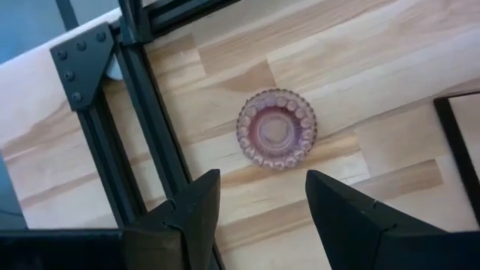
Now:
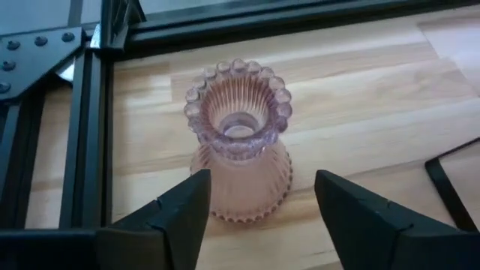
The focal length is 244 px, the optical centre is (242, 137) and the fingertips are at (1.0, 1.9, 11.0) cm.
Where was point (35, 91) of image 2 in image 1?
[99, 92]
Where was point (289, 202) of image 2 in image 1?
[316, 148]
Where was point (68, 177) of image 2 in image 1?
[153, 151]
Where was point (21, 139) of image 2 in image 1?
[108, 133]
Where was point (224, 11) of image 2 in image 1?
out of view
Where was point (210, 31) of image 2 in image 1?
out of view
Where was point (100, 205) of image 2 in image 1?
[183, 172]
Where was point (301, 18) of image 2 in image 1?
out of view
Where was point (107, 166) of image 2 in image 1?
[175, 140]
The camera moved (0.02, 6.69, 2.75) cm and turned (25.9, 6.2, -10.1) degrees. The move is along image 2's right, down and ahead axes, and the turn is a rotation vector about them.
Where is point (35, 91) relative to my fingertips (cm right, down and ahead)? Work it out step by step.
Match in image 1: (99, 92)
Lens distortion: small
With the camera's turn undone = (99, 92) rotated by (-25.9, -6.2, 10.1) degrees = (63, 176)
Parallax in y = 176 - 91 = 85 px
Pixels from centre = 176 - 137 = 39 px
Depth = (focal length · move down - pixels from centre · move ahead) / parallax = (244 · 6.69 - 39 · 2.75) / 85 = (1632.36 - 107.25) / 85 = 1525.11 / 85 = 17.9 cm
Right of the camera ≈ -15.4 cm
Down from the camera ≈ -3.4 cm
Offset = (right, down, depth) - fingertips = (-15.4, -3.4, 17.9) - (1.0, 1.9, 11.0) = (-16.4, -5.3, 6.9) cm
Between the fingers? no
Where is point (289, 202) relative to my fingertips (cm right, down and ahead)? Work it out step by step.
Match in image 1: (316, 148)
Lens distortion: small
With the camera's turn undone = (316, 148) rotated by (-25.9, -6.2, 10.1) degrees = (282, 280)
Parallax in y = 280 - 202 = 78 px
Pixels from centre = 280 - 137 = 143 px
Depth = (focal length · move down - pixels from centre · move ahead) / parallax = (244 · 6.69 - 143 · 2.75) / 78 = (1632.36 - 393.25) / 78 = 1239.11 / 78 = 15.9 cm
Right of the camera = (x - centre x) · depth / focal length = (289 - 242) · 15.9 / 244 = 3.1 cm
Down from the camera = (y - centre y) · depth / focal length = (202 - 137) · 15.9 / 244 = 4.2 cm
Offset = (right, down, depth) - fingertips = (3.1, 4.2, 15.9) - (1.0, 1.9, 11.0) = (2.1, 2.3, 4.9) cm
Between the fingers? no
